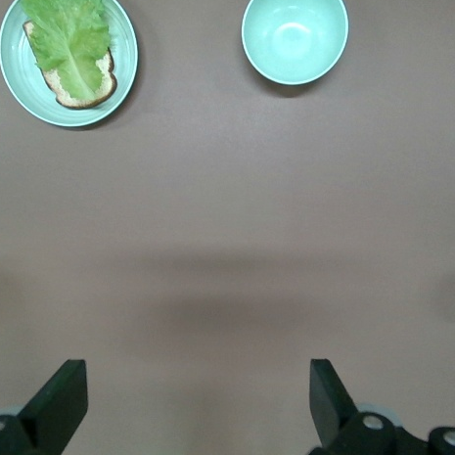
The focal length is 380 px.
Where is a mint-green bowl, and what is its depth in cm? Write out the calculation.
Pixel: (295, 24)
Edge pixels: (242, 35), (347, 35)
Size in the image = 347 - 242 = 105 px
Real size: about 13.7 cm
Depth = focal length * real size / size in the image = 380 * 13.7 / 105 = 49.6 cm
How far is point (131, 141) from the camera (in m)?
0.57
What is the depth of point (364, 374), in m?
0.60
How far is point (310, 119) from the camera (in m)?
0.55
